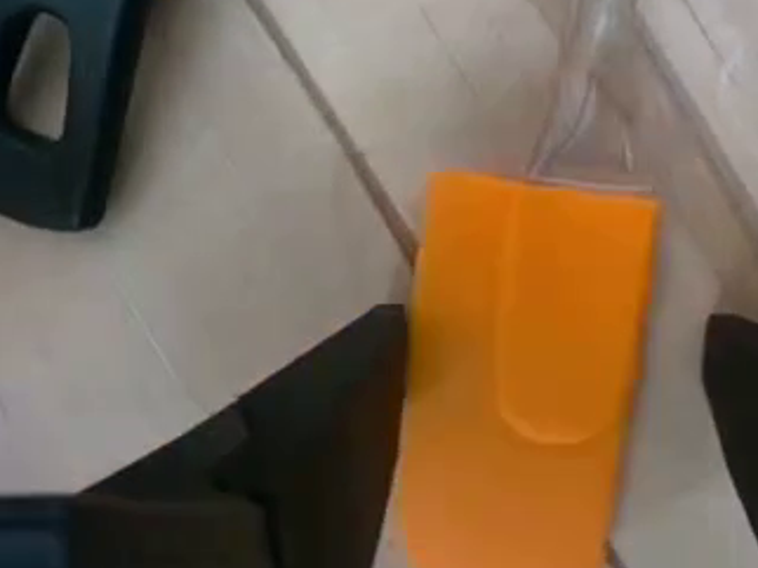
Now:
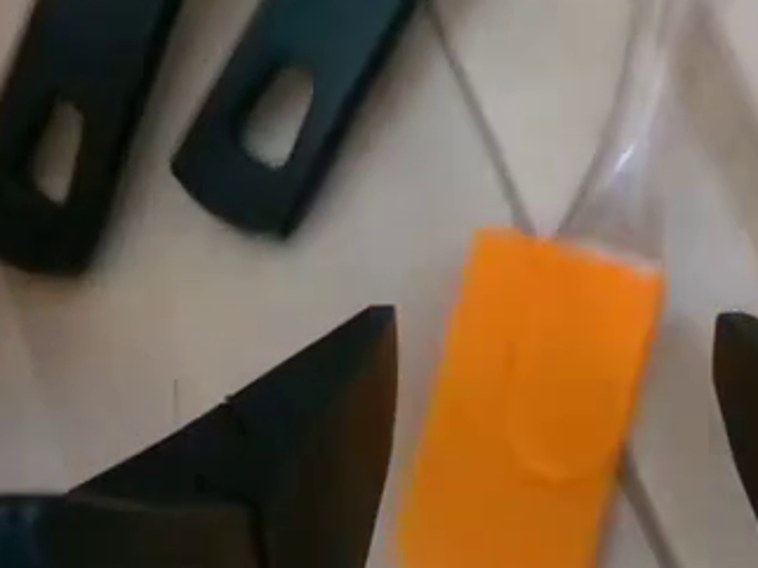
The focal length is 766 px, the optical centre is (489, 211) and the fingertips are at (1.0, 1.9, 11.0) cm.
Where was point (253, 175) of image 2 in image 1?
[30, 157]
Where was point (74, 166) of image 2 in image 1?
out of view
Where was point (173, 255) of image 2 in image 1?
out of view
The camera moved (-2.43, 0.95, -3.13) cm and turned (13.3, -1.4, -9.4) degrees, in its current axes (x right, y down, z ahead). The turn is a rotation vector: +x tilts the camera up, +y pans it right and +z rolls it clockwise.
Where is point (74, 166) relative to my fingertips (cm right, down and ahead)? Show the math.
Match in image 1: out of view, so can't triangulate
Estimated depth: about 13.4 cm
Right of the camera = (x - centre x) * depth / focal length = (74 - 489) * 13.4 / 766 = -7.3 cm
Down from the camera = (y - centre y) * depth / focal length = (166 - 211) * 13.4 / 766 = -0.8 cm
From the fingertips = (right, down, depth) - fingertips = (-7.3, -0.8, 13.4) - (1.0, 1.9, 11.0) = (-8.3, -2.7, 2.4) cm
If I closed now, would that point be between the fingertips? no
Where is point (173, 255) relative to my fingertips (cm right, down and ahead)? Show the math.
Match in image 1: out of view, so can't triangulate
Estimated depth: about 14.1 cm
Right of the camera = (x - centre x) * depth / focal length = (173 - 489) * 14.1 / 766 = -5.8 cm
Down from the camera = (y - centre y) * depth / focal length = (255 - 211) * 14.1 / 766 = 0.8 cm
From the fingertips = (right, down, depth) - fingertips = (-5.8, 0.8, 14.1) - (1.0, 1.9, 11.0) = (-6.8, -1.1, 3.1) cm
If I closed now, would that point be between the fingertips? no
